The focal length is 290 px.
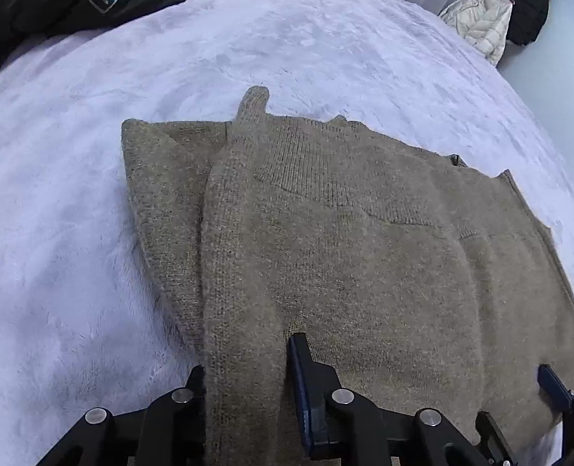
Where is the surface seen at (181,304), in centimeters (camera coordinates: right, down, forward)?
(-4.4, 3.0, 11.2)

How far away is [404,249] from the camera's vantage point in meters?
0.166

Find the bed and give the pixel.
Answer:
(5, 275)

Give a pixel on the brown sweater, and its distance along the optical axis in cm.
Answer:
[354,252], 15.4 cm

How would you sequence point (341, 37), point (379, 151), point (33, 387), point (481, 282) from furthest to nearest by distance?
point (341, 37) > point (379, 151) > point (481, 282) > point (33, 387)

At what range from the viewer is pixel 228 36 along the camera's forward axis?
26.4 centimetres

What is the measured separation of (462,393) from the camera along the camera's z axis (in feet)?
0.420

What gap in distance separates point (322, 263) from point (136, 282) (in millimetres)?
94

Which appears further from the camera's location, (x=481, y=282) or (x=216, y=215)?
(x=481, y=282)

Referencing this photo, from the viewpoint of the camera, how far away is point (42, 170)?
0.451 ft

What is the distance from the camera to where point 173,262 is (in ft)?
0.388

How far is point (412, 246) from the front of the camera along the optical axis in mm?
169

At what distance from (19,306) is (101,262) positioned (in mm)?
55

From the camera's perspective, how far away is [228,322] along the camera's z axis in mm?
99

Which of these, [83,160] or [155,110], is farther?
[155,110]

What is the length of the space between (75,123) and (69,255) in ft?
0.385

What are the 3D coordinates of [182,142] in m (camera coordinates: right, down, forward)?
(-0.064, -0.059, 0.167)

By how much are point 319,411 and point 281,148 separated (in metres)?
0.153

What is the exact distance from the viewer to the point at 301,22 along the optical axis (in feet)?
1.040
